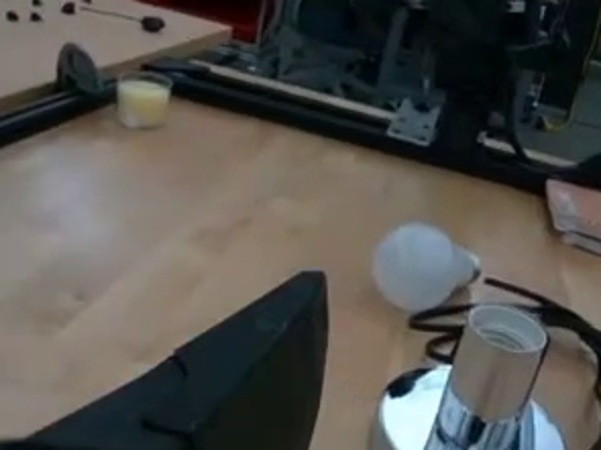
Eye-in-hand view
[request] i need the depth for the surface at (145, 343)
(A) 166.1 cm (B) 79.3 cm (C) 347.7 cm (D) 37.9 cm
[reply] (D) 37.9 cm
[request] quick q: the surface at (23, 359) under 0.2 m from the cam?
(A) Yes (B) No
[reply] (B) No
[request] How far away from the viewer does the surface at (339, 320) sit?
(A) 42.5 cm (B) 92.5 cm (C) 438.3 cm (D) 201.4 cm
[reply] (A) 42.5 cm
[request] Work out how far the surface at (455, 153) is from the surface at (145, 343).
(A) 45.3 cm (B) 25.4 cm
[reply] (A) 45.3 cm
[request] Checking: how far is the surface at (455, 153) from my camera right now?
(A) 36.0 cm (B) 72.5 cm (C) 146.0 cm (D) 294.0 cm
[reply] (B) 72.5 cm
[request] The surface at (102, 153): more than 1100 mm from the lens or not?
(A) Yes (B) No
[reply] (B) No
